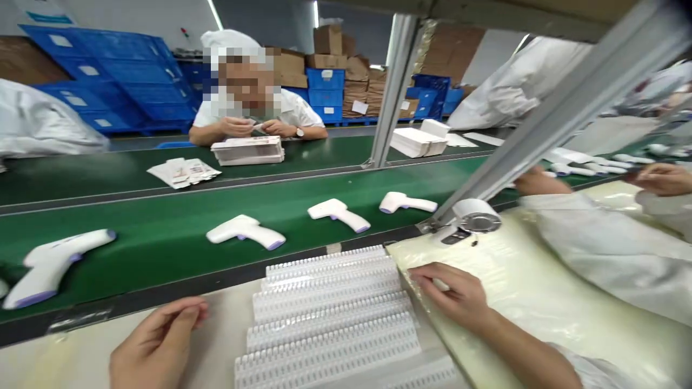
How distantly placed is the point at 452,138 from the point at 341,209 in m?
0.897

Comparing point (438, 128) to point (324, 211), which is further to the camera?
point (438, 128)

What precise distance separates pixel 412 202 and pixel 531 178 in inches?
10.54

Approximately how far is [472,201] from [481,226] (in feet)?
0.173

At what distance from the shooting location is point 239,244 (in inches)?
13.74

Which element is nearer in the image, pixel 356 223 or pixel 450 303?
pixel 450 303

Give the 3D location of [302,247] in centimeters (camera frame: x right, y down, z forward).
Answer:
(-10.4, 16.0, 36.0)

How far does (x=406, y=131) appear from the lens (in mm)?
734

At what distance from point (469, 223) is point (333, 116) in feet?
9.632

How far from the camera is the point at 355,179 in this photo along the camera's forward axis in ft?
1.884

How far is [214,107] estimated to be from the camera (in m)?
0.799

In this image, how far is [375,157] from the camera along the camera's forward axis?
0.583m

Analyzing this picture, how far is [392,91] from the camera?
405 mm

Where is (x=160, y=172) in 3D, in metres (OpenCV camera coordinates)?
(-0.575, -0.076, 0.506)

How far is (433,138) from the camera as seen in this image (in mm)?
708

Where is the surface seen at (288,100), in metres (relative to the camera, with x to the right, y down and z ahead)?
(-0.274, -0.527, 0.737)

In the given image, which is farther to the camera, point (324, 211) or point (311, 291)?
point (324, 211)

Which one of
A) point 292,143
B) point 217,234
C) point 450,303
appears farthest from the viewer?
point 292,143

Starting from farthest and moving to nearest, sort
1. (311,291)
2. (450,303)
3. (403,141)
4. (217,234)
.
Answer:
(403,141) > (217,234) > (311,291) > (450,303)

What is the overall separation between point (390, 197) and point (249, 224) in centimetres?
35.1

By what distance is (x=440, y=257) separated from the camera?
334 mm

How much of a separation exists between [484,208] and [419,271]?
16.1 centimetres

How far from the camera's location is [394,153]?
29.88 inches
